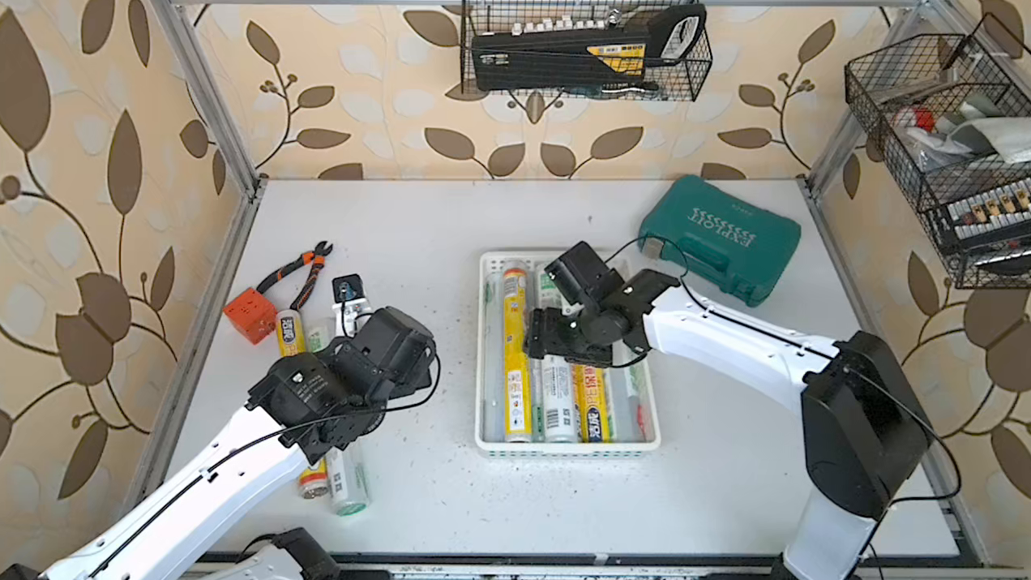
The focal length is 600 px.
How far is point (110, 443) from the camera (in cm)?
83.8
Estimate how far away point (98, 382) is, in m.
0.825
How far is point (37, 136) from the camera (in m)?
0.718
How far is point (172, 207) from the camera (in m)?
0.994
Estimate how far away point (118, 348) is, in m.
0.862
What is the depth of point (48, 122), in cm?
73.1
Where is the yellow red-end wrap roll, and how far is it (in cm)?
(314, 482), 82.5 cm
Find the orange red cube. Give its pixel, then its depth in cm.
(250, 313), 96.9 cm
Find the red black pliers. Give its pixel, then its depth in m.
(316, 258), 1.091 m
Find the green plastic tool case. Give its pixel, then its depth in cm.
(696, 221), 109.6 cm
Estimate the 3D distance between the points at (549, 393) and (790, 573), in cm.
34.9
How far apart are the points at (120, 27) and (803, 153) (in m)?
1.230
